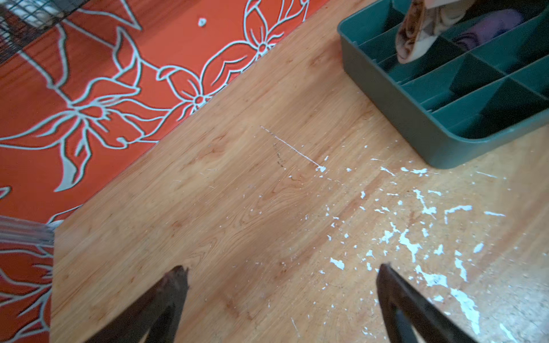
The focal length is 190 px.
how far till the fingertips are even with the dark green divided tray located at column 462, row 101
About 20.0 cm
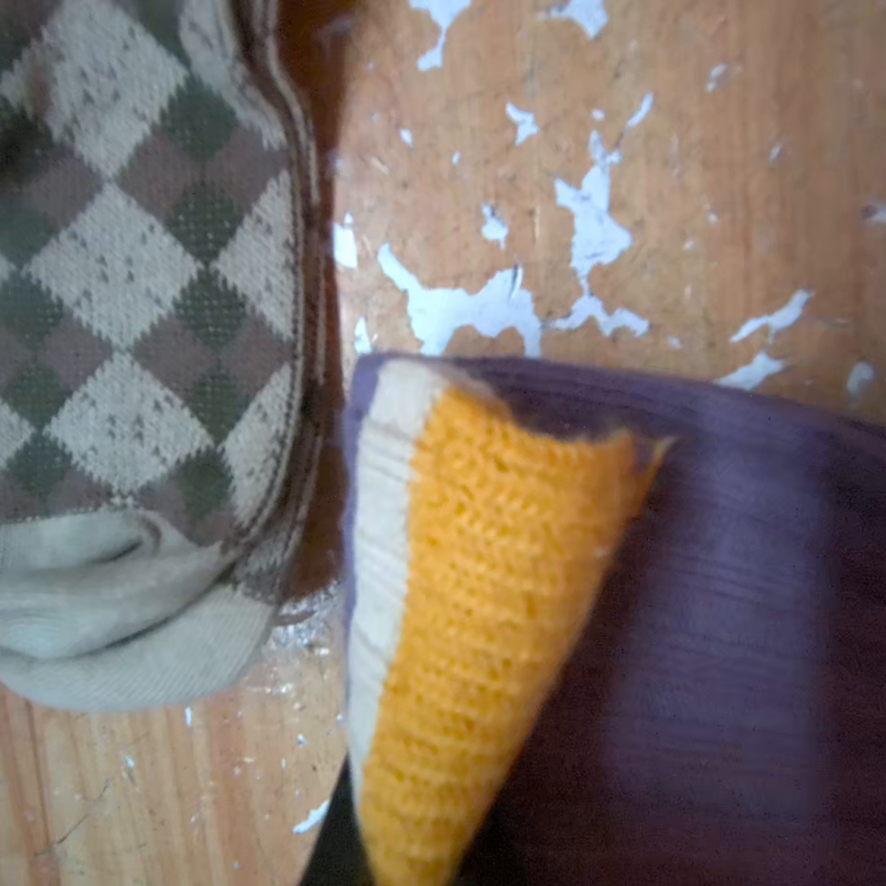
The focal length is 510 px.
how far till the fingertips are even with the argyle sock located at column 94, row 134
About 4.7 cm
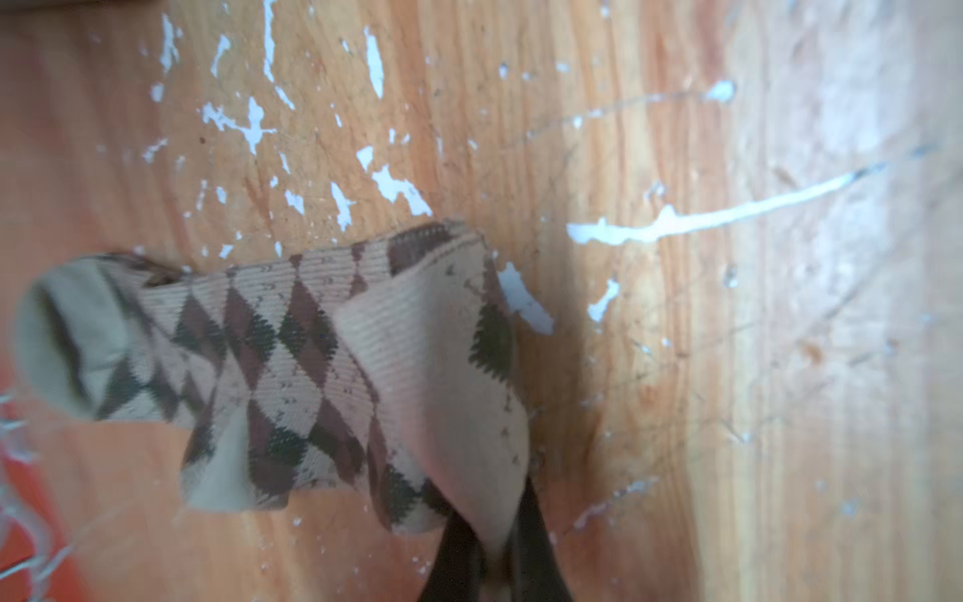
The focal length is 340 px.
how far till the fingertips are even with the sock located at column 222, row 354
About 5.9 cm
